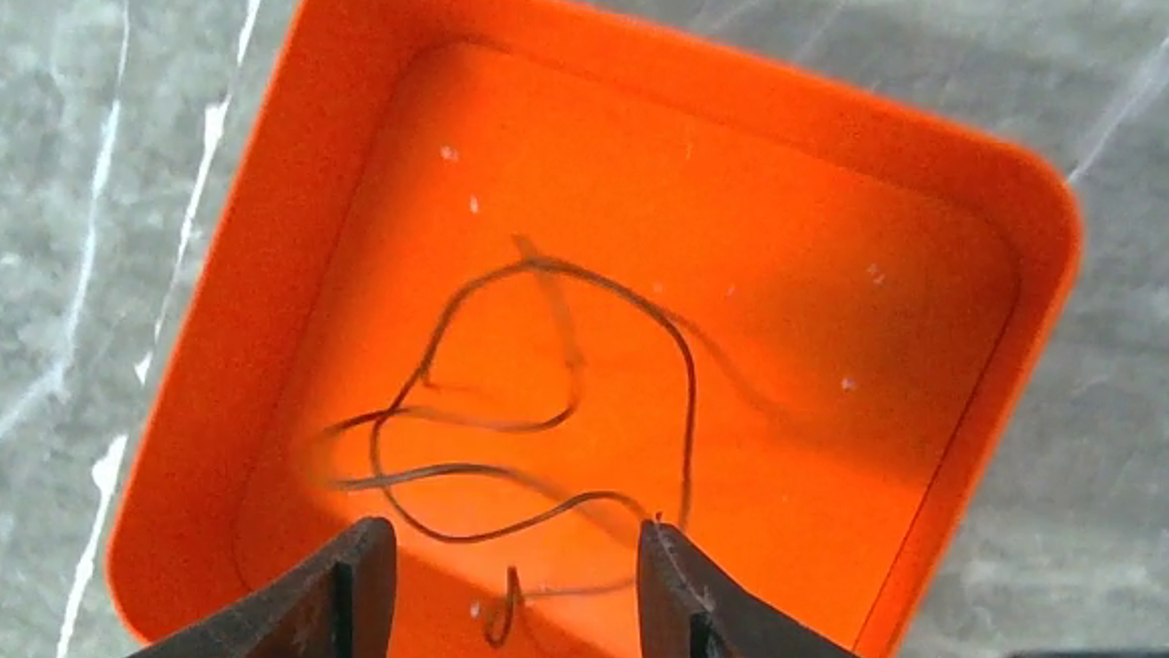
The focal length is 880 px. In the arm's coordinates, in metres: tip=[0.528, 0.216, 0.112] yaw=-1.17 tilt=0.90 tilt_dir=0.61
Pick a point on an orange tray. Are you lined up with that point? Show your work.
Orange tray: at (499, 125)
Spot straight below the gripper: (625, 497)
Offset right in the picture ≈ -0.035 m
Offset up in the picture ≈ 0.107 m
Picture right, in the arm's axes = (cos(yaw), sin(yaw)) = (cos(-1.17), sin(-1.17)) = (0.390, -0.921)
Picture up, in the arm's axes = (-sin(yaw), cos(yaw)) = (0.921, 0.390)
Move = offset right * picture right + offset up * picture up = -0.035 * (0.390, -0.921) + 0.107 * (0.921, 0.390) = (0.085, 0.074) m
Target = tip + move = (0.528, 0.216) + (0.085, 0.074) = (0.613, 0.290) m
Length of the move = sqrt(0.085^2 + 0.074^2) = 0.113 m
Lined up (within 0.02 m)? 0.113 >= 0.02, so no
